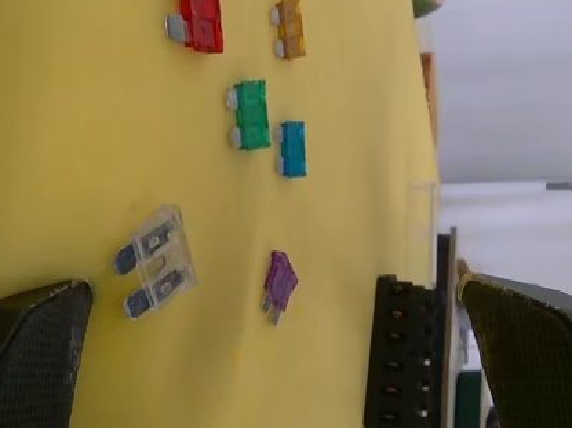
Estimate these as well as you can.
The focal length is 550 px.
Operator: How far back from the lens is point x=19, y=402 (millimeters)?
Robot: 62 mm.
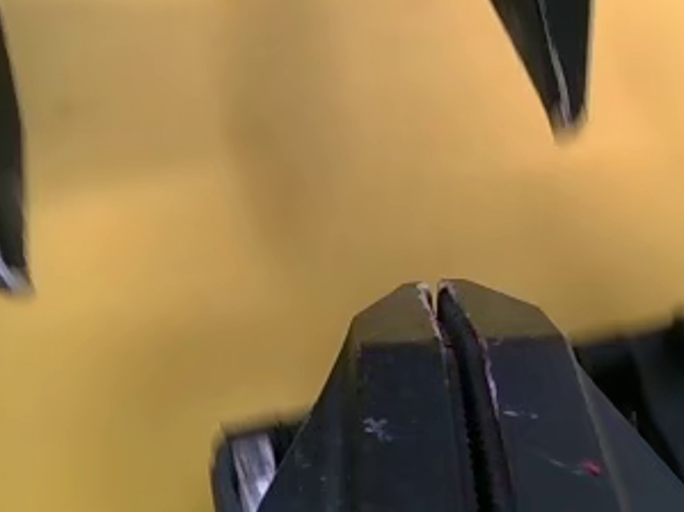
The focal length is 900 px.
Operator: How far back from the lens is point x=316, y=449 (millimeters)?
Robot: 69 mm.
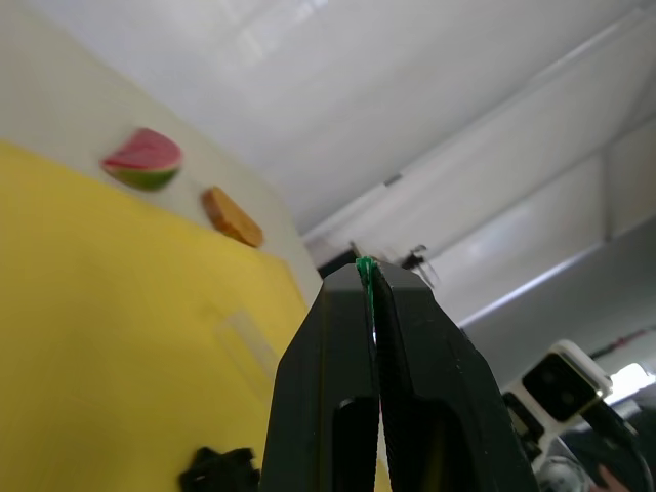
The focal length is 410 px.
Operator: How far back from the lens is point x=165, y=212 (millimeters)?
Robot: 419 mm.
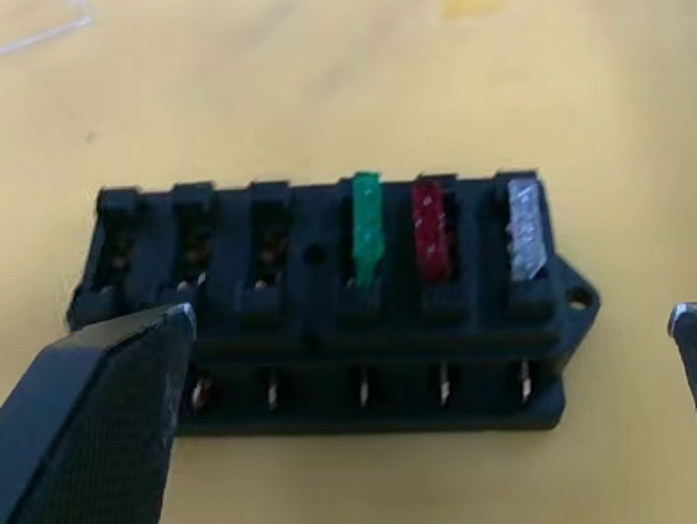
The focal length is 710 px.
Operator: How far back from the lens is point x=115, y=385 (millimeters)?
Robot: 74 mm.
